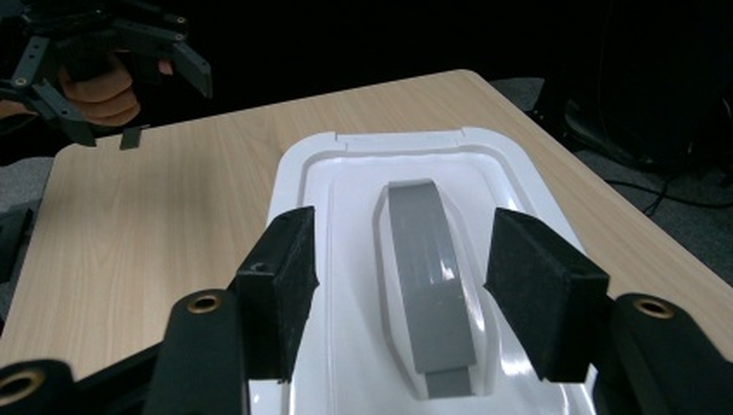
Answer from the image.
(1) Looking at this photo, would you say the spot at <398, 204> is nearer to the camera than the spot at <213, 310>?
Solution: no
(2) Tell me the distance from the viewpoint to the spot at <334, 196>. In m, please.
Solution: 0.225 meters
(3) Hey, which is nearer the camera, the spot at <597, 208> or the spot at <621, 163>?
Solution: the spot at <597, 208>
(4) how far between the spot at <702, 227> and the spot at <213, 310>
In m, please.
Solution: 1.733 meters
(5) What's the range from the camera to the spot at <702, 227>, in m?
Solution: 1.305 meters
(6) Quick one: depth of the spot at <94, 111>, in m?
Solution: 0.303 meters
